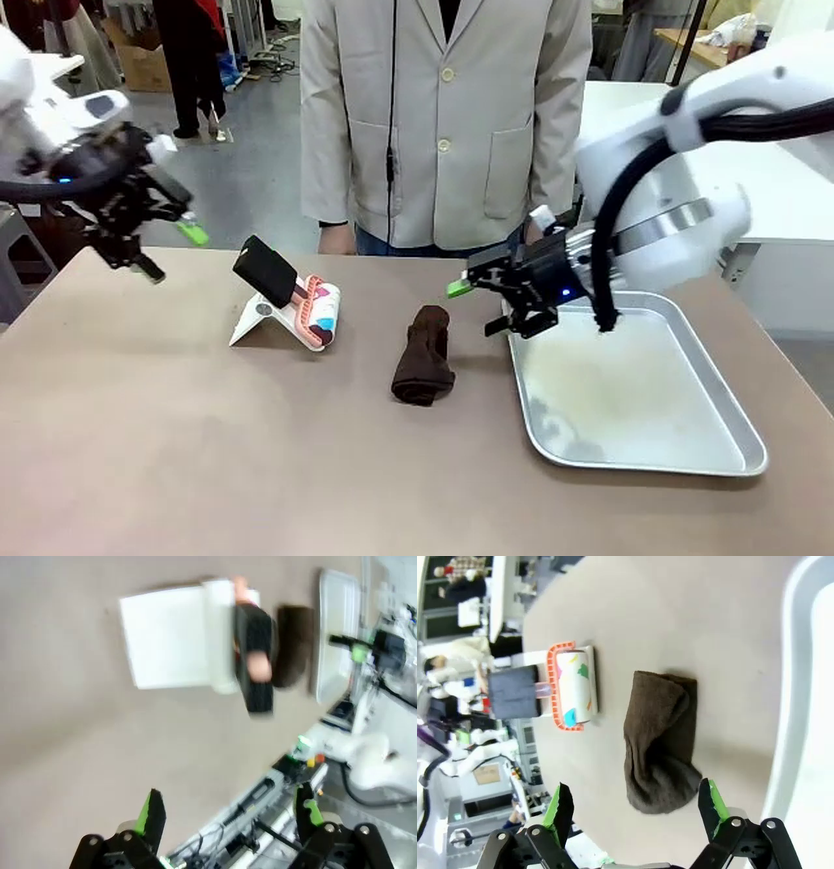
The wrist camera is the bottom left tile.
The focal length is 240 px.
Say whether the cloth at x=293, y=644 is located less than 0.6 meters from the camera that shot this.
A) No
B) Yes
B

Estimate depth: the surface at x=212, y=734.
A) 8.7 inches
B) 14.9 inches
B

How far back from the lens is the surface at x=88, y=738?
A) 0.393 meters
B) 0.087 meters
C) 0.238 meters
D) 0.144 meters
C

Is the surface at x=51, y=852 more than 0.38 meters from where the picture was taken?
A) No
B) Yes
A

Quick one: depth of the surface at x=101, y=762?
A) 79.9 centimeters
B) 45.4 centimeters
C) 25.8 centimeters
C

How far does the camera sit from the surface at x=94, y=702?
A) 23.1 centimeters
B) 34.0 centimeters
A

